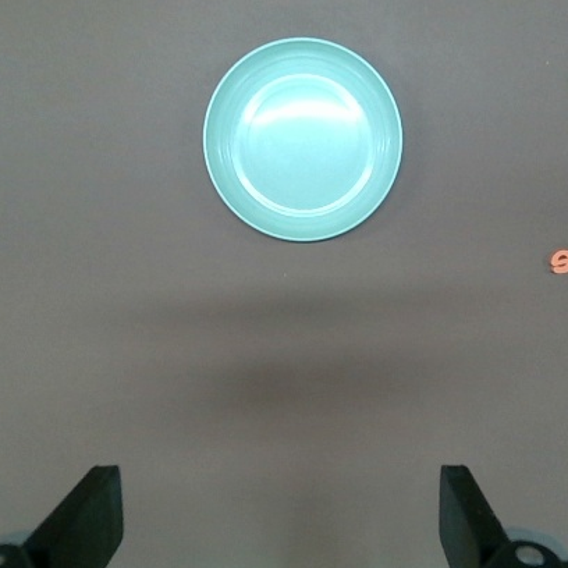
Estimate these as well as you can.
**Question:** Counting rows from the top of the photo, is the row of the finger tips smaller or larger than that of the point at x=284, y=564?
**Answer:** smaller

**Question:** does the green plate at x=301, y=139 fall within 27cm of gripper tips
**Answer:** no

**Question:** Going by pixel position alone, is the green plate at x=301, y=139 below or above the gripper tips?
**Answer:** above

